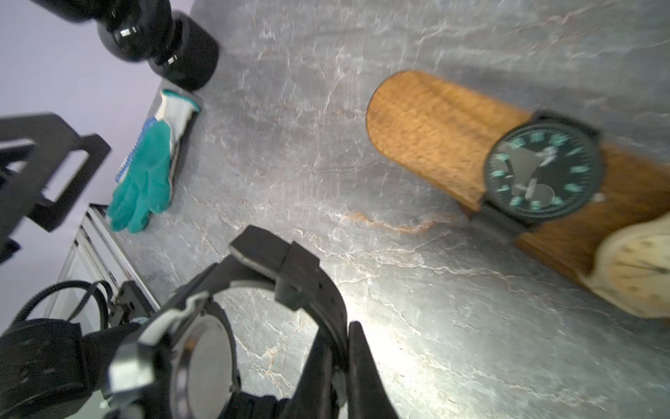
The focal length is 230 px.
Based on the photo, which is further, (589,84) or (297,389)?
(589,84)

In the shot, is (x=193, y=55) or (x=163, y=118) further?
(x=163, y=118)

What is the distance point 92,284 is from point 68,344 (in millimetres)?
176

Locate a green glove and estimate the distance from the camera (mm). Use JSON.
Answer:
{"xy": [148, 174], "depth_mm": 352}

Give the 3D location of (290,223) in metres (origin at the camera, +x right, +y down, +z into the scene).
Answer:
(-0.051, 0.021, 0.259)

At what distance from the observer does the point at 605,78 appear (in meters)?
0.163

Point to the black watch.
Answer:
(202, 347)

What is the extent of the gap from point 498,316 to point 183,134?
443mm

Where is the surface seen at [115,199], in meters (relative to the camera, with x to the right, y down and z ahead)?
(-0.351, -0.006, 0.372)

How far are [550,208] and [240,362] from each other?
12.00 inches

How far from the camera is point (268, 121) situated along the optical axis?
0.292 meters

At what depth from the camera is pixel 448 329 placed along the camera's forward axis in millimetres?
183

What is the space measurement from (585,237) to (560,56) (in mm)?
154

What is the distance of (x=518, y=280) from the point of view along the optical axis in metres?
0.169

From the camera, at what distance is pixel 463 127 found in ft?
0.396

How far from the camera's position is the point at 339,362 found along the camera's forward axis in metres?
0.078

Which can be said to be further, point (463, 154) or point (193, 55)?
point (193, 55)

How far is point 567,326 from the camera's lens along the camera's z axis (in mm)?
155

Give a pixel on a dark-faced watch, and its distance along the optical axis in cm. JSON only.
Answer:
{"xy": [544, 167], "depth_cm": 10.1}

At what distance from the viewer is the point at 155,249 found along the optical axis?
356mm
